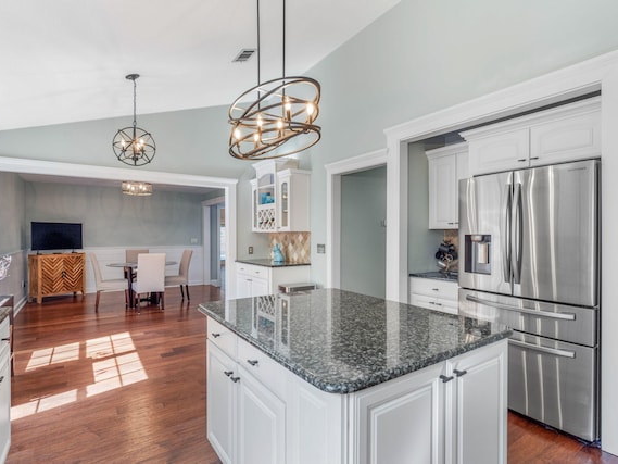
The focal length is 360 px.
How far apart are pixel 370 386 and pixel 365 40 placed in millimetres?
3708

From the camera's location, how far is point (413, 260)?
355 cm

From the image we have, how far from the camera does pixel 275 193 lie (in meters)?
4.90

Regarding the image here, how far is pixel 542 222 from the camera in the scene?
2.40 m

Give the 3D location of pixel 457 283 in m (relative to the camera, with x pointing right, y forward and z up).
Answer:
(1.26, 3.06, -0.43)

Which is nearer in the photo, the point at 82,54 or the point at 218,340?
the point at 218,340

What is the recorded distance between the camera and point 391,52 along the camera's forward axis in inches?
138

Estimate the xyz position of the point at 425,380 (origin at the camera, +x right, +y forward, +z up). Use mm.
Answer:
(412, 1286, -529)

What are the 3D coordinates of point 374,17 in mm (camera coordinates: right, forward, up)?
(654, 3635, 2152)

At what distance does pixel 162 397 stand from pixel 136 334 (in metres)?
2.03

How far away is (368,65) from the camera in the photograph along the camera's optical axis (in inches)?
149

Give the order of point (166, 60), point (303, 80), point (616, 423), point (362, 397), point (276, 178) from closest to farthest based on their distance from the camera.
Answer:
point (362, 397) < point (303, 80) < point (616, 423) < point (166, 60) < point (276, 178)

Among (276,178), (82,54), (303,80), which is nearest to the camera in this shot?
(303,80)

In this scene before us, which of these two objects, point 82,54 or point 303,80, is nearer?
point 303,80

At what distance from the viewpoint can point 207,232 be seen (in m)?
9.03

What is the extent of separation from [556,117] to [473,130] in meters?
0.56

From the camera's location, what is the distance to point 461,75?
2.90 meters

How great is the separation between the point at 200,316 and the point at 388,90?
4.15m

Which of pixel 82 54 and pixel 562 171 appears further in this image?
pixel 82 54

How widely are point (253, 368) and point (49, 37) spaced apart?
2.49 meters

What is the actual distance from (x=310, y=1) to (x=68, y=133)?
327 centimetres

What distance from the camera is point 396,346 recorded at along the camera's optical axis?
1.37m

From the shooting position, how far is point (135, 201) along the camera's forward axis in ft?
27.0
